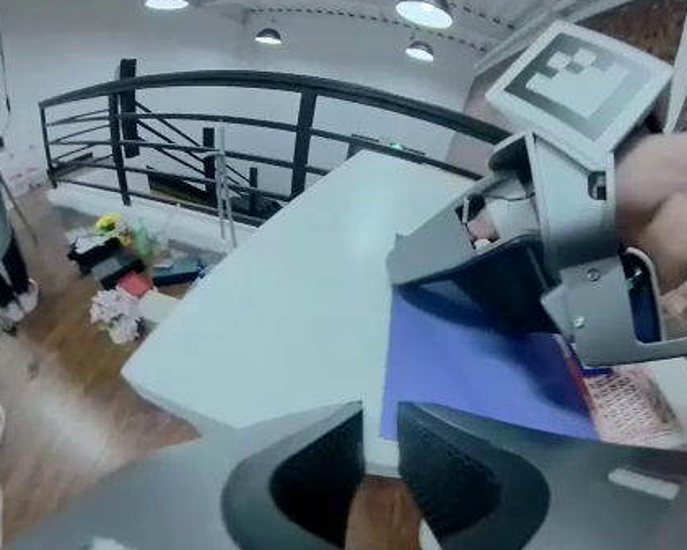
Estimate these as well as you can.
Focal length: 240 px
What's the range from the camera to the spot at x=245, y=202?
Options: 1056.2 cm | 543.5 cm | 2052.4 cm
543.5 cm
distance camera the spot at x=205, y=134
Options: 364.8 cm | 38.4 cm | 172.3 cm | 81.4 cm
364.8 cm
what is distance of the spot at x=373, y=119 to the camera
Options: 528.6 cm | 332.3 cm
528.6 cm
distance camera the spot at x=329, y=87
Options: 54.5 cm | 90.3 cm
90.3 cm
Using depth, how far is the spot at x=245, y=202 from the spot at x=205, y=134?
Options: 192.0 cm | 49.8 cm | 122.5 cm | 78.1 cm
192.0 cm
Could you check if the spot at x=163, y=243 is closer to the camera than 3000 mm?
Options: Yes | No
Yes
